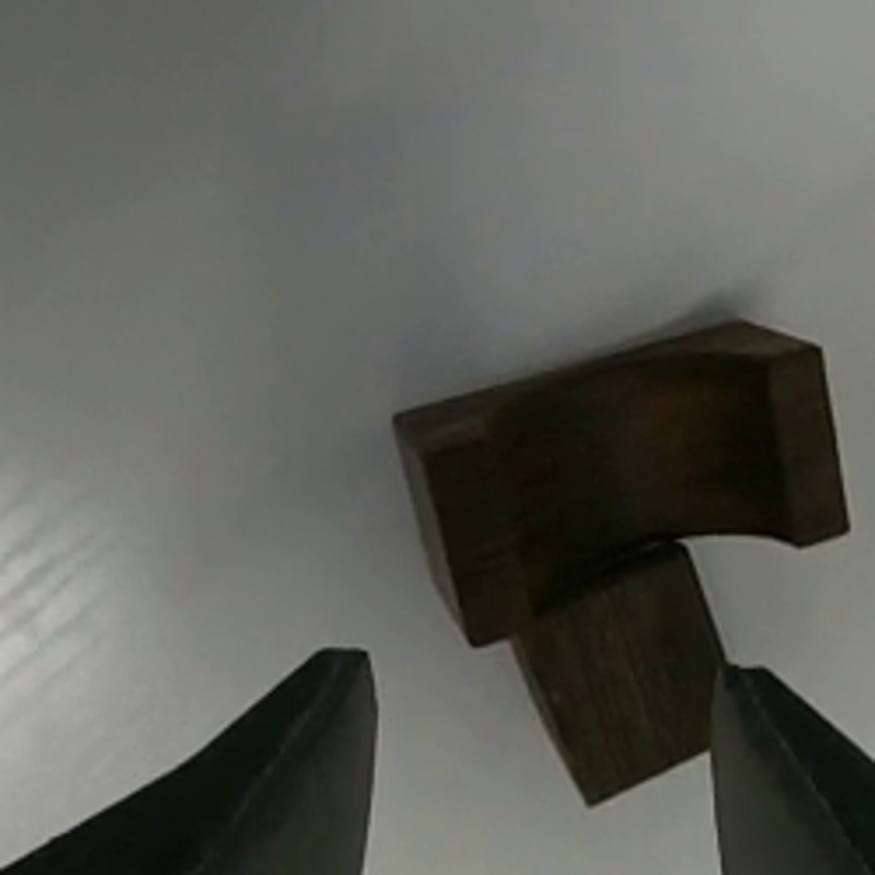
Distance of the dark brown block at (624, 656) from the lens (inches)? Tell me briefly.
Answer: From the viewpoint of this photo, the dark brown block at (624, 656) is 8 inches away.
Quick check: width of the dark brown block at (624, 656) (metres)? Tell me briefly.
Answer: The dark brown block at (624, 656) has a width of 0.03 metres.
